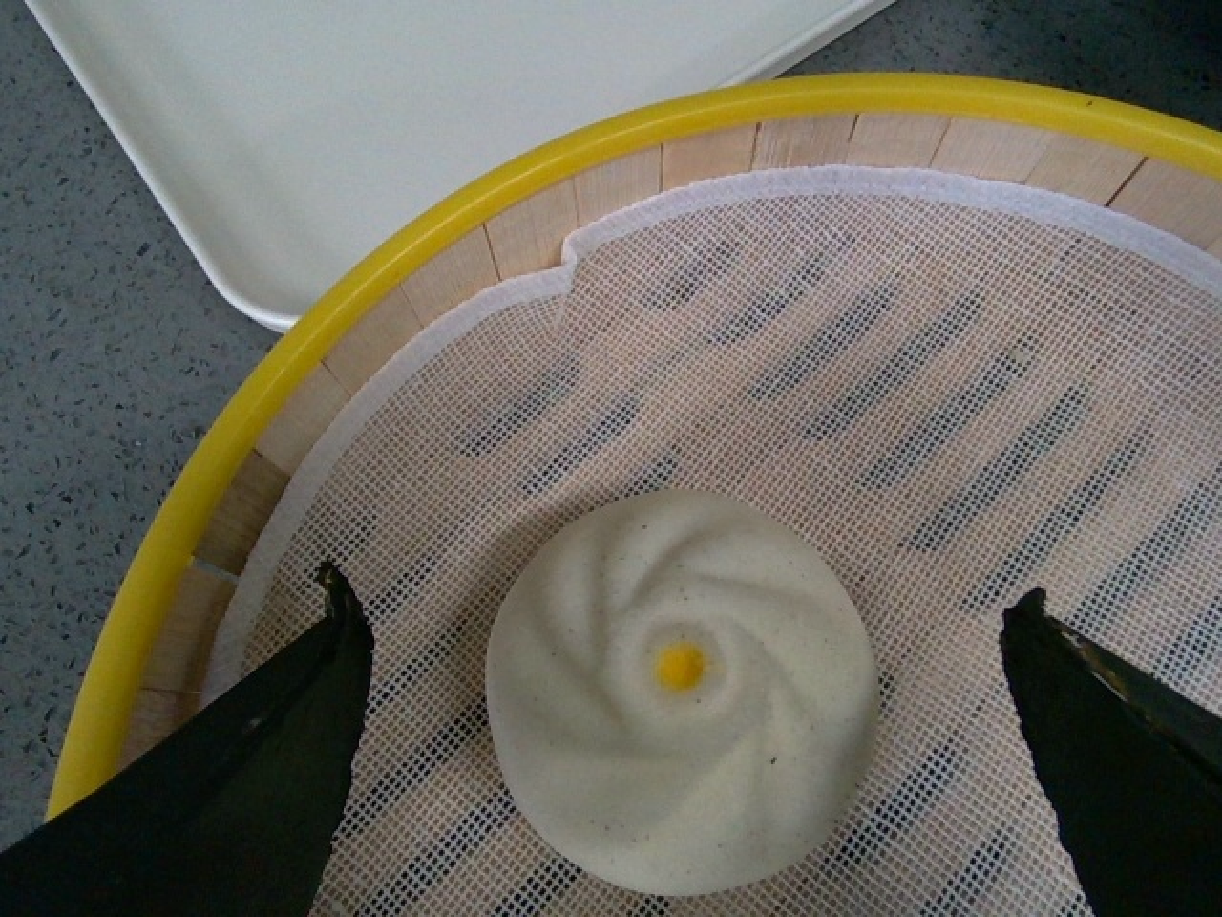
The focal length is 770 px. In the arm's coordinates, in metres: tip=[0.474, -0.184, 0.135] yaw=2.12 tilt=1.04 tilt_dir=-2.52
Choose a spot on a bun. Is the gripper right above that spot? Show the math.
Bun: at (678, 717)
Going straight down, the gripper lands at: (676, 630)
Offset right in the image ≈ 0.000 m
Offset up in the image ≈ -0.012 m
Image right, in the arm's axes = (cos(yaw), sin(yaw)) = (cos(2.12), sin(2.12)) = (-0.522, 0.853)
Image up, in the arm's axes = (-sin(yaw), cos(yaw)) = (-0.853, -0.522)
Move = offset right × image right + offset up × image up = 0.000 × (-0.522, 0.853) + (-0.012) × (-0.853, -0.522) = (0.010, 0.006) m
Target = tip + move = (0.474, -0.184) + (0.010, 0.006) = (0.484, -0.178) m
Distance to move = √(0.010² + 0.006²) = 0.012 m
Lined up (within 0.02 m)? 0.012 < 0.02, so yes
